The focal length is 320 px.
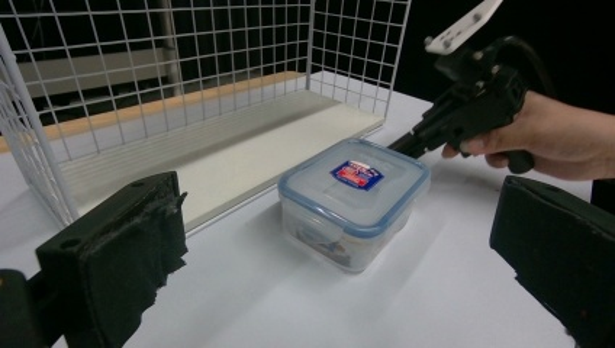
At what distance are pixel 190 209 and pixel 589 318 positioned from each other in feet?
0.842

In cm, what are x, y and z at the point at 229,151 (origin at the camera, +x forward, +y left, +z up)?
(35.2, 8.7, 2.6)

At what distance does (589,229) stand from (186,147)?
350 mm

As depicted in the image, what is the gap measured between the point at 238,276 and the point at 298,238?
56mm

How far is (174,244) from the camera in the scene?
84 mm

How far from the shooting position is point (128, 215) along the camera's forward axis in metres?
0.067

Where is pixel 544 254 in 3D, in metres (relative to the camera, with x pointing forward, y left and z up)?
(0.075, -0.057, -0.019)

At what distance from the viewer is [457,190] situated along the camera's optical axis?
0.347 metres

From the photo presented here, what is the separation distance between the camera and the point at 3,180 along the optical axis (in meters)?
0.304

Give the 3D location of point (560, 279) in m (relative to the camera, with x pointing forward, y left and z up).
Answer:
(0.071, -0.058, -0.024)

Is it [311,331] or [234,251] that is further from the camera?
[234,251]

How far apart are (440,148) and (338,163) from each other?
216 millimetres

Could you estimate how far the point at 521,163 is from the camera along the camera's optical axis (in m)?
0.314

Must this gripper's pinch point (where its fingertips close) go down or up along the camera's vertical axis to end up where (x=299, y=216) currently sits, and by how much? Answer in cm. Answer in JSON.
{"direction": "down", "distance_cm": 2.5}

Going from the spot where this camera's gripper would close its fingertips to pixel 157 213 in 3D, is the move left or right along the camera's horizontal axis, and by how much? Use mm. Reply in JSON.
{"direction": "left", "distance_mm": 46}

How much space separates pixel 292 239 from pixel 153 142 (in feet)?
0.676

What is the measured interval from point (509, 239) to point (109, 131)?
1.374 feet

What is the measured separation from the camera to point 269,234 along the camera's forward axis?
0.884ft

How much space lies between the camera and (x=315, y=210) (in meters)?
0.224

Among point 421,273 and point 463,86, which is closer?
point 421,273

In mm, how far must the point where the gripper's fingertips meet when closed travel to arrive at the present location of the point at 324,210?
110

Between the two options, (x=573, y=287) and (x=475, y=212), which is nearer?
(x=573, y=287)

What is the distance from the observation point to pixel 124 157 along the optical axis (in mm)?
325

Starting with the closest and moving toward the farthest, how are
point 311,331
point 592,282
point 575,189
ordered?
point 592,282, point 311,331, point 575,189

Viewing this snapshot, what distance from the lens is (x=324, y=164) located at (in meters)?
0.274

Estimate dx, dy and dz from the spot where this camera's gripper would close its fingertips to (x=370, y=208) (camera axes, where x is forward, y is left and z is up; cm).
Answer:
(11.6, -3.6, -1.7)

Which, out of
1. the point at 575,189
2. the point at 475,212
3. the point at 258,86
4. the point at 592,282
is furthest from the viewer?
the point at 258,86
